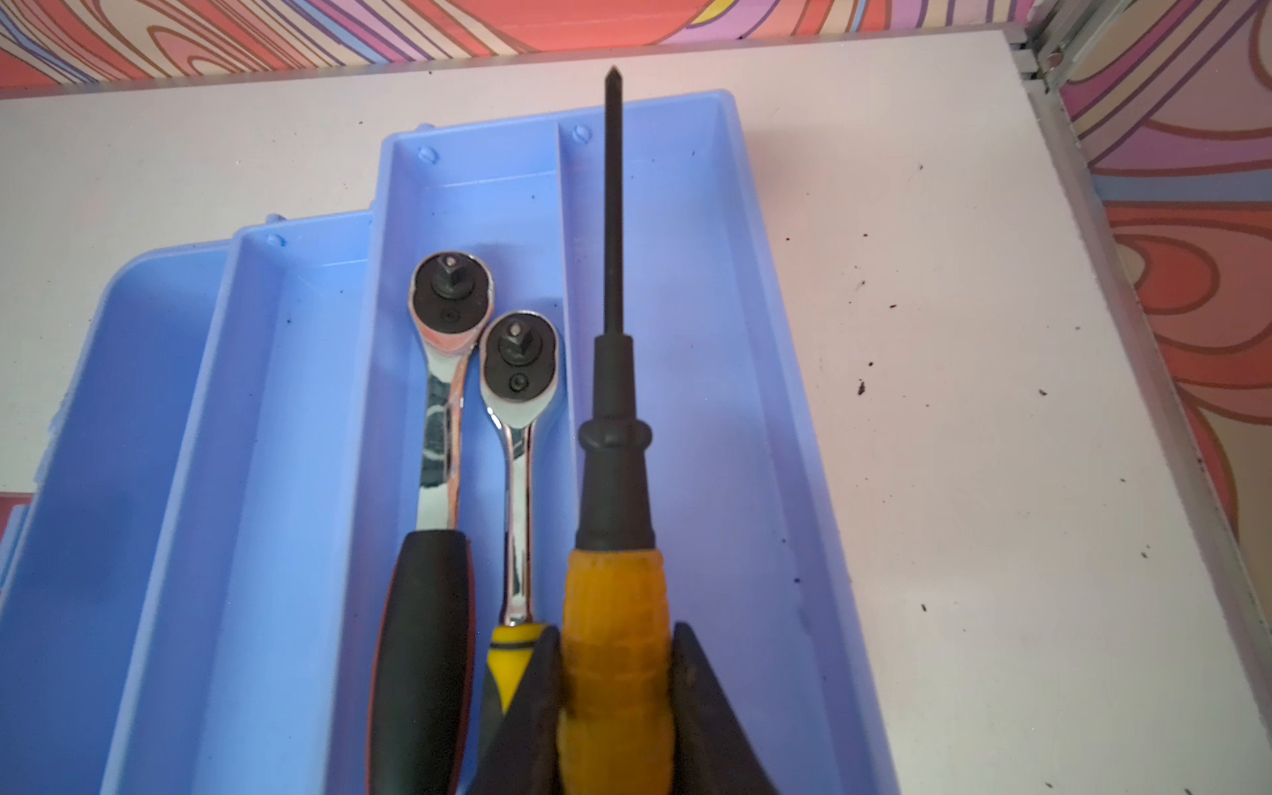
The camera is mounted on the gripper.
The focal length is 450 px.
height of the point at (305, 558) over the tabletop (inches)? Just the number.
2.9
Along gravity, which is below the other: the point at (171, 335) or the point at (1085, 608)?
point at (1085, 608)
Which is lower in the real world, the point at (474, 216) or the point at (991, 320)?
point at (991, 320)
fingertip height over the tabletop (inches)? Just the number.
5.3
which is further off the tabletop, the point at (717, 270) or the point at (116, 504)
point at (717, 270)
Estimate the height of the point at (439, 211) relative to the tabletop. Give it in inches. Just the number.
4.4
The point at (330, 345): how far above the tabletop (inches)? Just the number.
2.9
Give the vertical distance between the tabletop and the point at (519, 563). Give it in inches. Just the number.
4.6
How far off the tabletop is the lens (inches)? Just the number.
9.5
